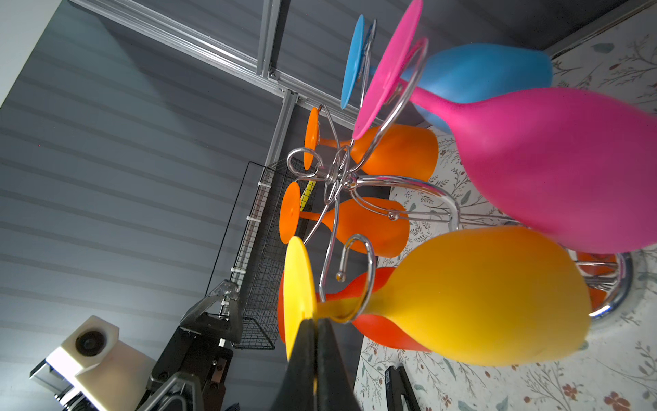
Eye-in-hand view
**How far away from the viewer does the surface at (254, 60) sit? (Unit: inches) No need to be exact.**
Depth: 25 inches.

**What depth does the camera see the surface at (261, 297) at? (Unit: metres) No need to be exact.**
Approximately 0.60 metres.

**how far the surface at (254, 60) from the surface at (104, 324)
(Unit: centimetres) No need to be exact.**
It comes to 63 centimetres.

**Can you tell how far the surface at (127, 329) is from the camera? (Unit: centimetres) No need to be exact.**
Maybe 51 centimetres.

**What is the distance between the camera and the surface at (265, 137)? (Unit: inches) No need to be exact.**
About 26 inches.

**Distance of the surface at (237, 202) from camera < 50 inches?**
Yep

